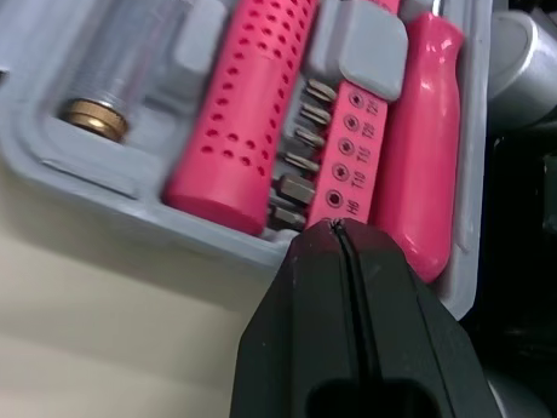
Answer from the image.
Input: If you measured straight from the point at (241, 171) to the point at (392, 150) with a ruler, what would you get, in inches?
Output: 1.8
Input: Along the viewing direction, how far away is the point at (205, 173), in inches?
Output: 4.0
Input: camera to the point at (250, 135) distance pls
In inches, please.
Output: 4.2
